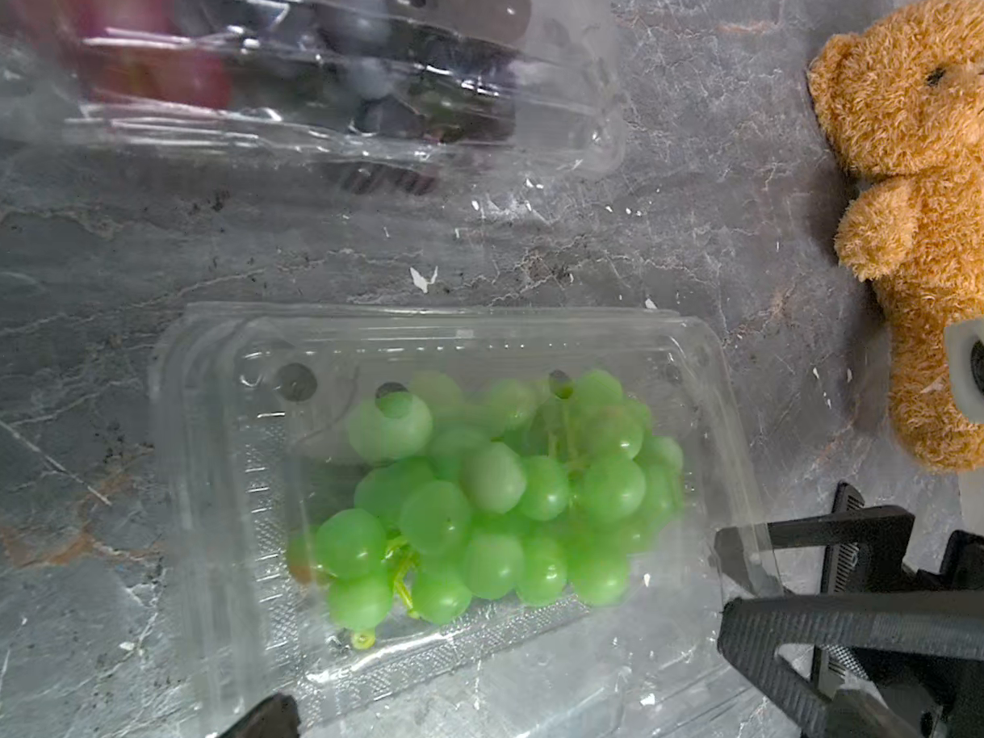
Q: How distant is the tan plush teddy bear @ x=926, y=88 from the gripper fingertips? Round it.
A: Something like 0.43 meters.
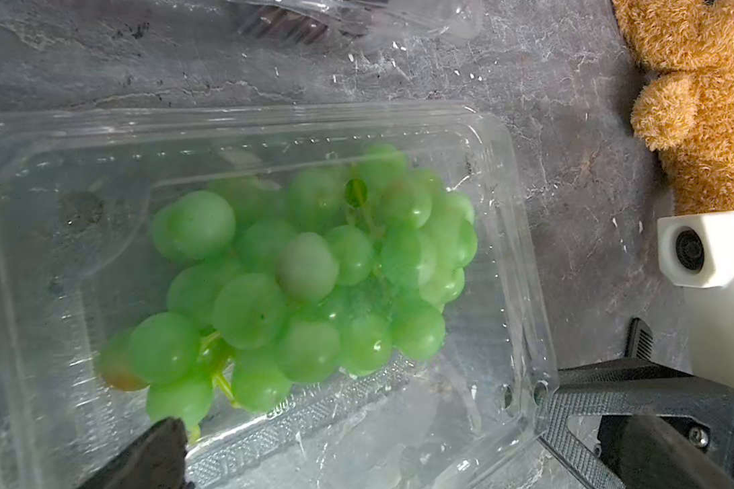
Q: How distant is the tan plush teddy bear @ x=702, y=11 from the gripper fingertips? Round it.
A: Something like 0.42 meters.
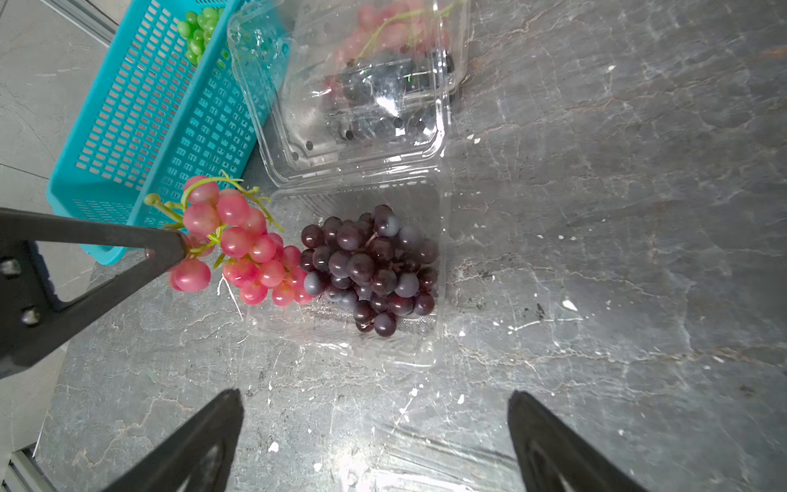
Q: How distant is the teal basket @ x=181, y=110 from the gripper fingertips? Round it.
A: Something like 0.31 meters.
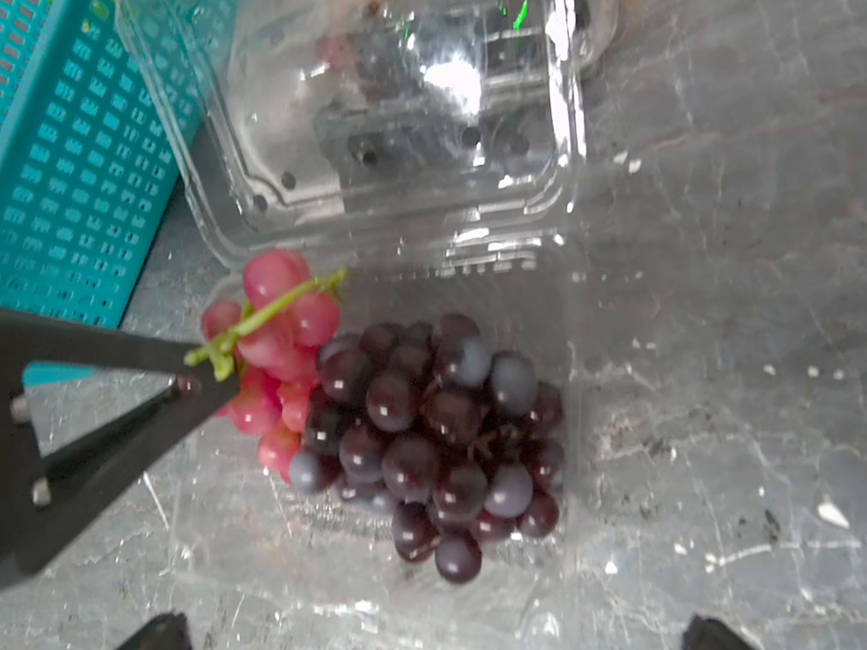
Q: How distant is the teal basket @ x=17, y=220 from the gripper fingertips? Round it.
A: Something like 0.29 meters.
